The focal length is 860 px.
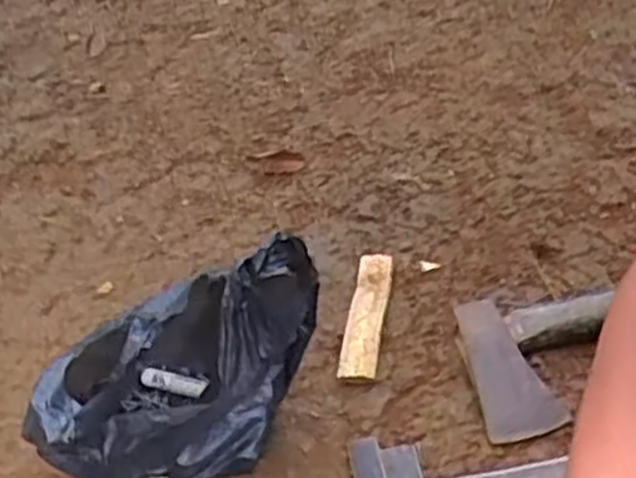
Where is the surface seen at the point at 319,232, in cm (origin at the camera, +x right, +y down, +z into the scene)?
(0.2, -0.7, 84.9)

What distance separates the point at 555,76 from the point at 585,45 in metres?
0.08

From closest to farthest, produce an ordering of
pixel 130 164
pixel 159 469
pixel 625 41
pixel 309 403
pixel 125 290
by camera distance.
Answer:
pixel 159 469 < pixel 309 403 < pixel 125 290 < pixel 130 164 < pixel 625 41

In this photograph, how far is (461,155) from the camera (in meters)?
0.92

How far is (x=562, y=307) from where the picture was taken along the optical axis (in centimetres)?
73.5

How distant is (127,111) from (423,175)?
0.36m

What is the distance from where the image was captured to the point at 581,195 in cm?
87.4

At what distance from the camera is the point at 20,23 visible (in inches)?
45.48

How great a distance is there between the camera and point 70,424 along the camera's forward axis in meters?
0.55

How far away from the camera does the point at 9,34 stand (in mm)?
1130

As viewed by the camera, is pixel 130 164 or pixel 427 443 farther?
pixel 130 164

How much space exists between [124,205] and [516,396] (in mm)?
441

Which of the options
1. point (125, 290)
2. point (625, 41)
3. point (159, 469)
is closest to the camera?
point (159, 469)

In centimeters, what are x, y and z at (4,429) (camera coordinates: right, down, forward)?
(-26.0, 15.8, 71.1)

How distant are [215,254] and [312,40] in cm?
37.0

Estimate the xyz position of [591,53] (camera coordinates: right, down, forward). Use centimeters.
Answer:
(33.3, -22.6, 104.0)

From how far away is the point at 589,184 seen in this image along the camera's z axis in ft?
2.89

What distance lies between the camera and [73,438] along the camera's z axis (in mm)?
550

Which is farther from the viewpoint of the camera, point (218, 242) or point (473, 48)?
point (473, 48)

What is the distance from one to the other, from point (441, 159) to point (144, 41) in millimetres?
422

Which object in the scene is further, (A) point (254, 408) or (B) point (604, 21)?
(B) point (604, 21)

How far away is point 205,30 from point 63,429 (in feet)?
2.17

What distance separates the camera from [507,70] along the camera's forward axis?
101.9 centimetres
